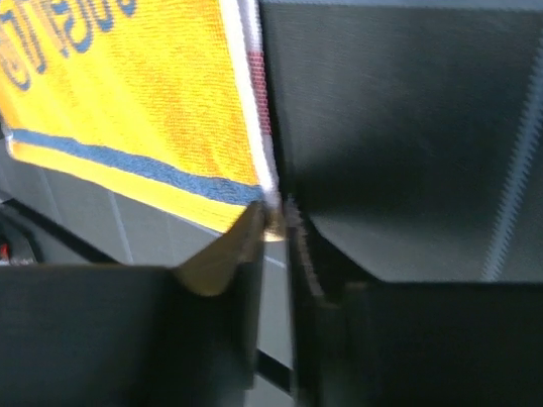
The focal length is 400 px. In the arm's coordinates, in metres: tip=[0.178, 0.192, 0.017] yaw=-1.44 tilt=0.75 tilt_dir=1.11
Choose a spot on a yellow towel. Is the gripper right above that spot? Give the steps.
Yellow towel: at (96, 35)
Where the gripper would land: (273, 211)
Error right in the image ≈ -0.090 m
Error up in the image ≈ 0.055 m
Image right, in the arm's axes = (cos(yaw), sin(yaw)) = (cos(-1.44), sin(-1.44)) = (0.130, -0.991)
Image up, in the arm's axes = (-sin(yaw), cos(yaw)) = (0.991, 0.130)
Move = error right × image right + error up × image up = -0.090 × (0.130, -0.991) + 0.055 × (0.991, 0.130) = (0.043, 0.096) m
Target = tip + move = (0.178, 0.192) + (0.043, 0.096) = (0.221, 0.288) m
Length of the move = √(0.043² + 0.096²) = 0.105 m
Lined up (within 0.02 m)? 0.105 ≥ 0.02, so no
